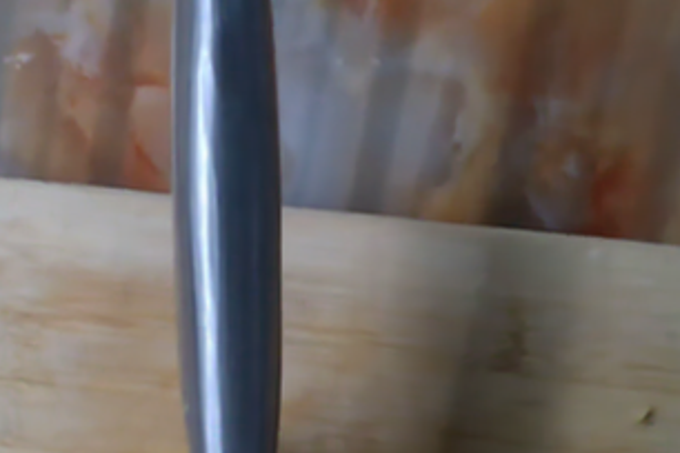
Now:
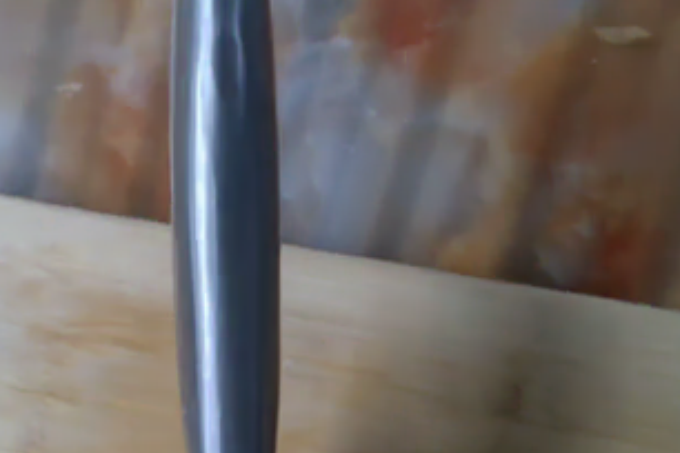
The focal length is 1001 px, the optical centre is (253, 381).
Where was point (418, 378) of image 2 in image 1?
[411, 335]
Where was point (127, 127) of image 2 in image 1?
[83, 96]
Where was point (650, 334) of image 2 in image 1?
[651, 271]
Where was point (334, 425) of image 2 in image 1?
[325, 391]
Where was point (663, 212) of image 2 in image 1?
[654, 145]
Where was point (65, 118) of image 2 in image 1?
[20, 90]
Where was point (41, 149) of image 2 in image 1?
out of view
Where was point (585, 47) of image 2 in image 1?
out of view
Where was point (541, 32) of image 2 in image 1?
out of view
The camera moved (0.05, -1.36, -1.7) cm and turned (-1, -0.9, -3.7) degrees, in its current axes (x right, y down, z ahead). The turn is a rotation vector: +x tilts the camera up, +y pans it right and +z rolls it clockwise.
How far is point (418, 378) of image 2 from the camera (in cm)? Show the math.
Match in image 1: (411, 335)
Lens distortion: small
Corrected for the turn = (411, 335) rotated by (1, 0.9, 3.7) degrees = (431, 328)
Shift in y = 328 - 378 = -50 px
Pixels from centre = 328 - 381 = -53 px
Depth = (focal length × move down - pixels from centre × move ahead) / shift = (1001 × (-1.36) - (-53) × (-1.7)) / (-50) = (-1361.36 - 90.1) / (-50) = -1451.46 / (-50) = 29.0 cm
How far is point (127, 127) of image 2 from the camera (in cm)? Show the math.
Match in image 1: (83, 96)
Lens distortion: small
Corrected for the turn = (83, 96) rotated by (1, 0.9, 3.7) degrees = (118, 68)
Shift in y = 68 - 127 = -59 px
Pixels from centre = 68 - 381 = -313 px
Depth = (focal length × move down - pixels from centre × move ahead) / shift = (1001 × (-1.36) - (-313) × (-1.7)) / (-59) = (-1361.36 - 532.1) / (-59) = -1893.46 / (-59) = 32.1 cm
